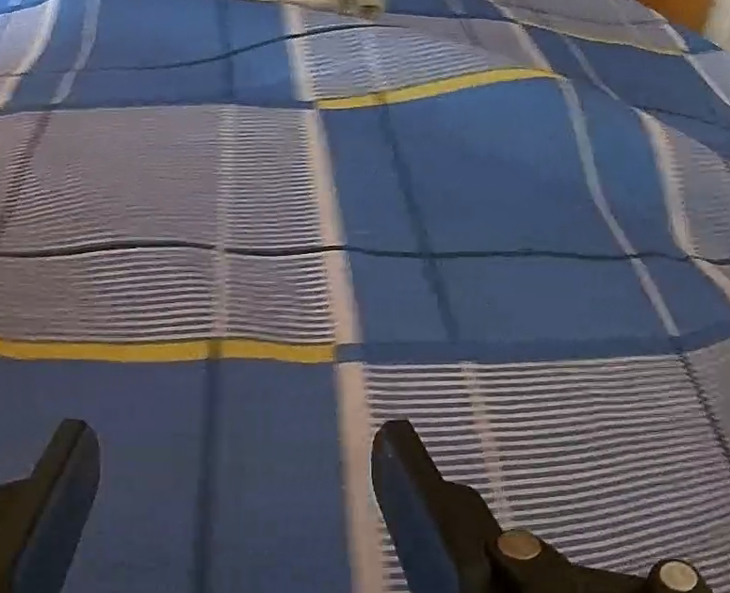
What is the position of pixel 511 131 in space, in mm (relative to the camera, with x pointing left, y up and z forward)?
(-74, 78, 267)

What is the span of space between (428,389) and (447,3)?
347mm

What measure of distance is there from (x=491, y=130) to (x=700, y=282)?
0.401 ft

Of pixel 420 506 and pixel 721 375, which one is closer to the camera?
pixel 420 506

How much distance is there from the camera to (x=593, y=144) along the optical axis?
262 mm

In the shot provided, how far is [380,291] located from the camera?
0.662ft

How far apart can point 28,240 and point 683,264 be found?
0.28m

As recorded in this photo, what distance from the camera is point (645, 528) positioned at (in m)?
0.15

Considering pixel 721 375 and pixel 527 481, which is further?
pixel 721 375

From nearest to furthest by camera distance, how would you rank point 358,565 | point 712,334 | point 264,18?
point 358,565
point 712,334
point 264,18

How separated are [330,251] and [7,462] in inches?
5.18

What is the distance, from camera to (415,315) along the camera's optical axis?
19.7 cm

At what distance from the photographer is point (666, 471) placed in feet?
0.54

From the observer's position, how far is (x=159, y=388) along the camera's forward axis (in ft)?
0.53

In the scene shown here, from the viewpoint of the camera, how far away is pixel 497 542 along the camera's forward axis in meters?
0.08

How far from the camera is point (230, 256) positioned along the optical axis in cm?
20.4

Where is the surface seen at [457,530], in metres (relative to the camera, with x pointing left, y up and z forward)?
(-0.015, -0.035, 0.083)

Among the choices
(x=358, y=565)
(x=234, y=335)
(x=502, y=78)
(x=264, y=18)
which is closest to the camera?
(x=358, y=565)

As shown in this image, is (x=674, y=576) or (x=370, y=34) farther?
(x=370, y=34)

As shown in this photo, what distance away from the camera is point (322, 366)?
176 millimetres

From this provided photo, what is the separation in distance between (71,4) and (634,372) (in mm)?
402

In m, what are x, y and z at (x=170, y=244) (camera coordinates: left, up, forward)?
(0.071, 0.019, 0.203)

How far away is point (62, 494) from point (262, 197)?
0.543ft
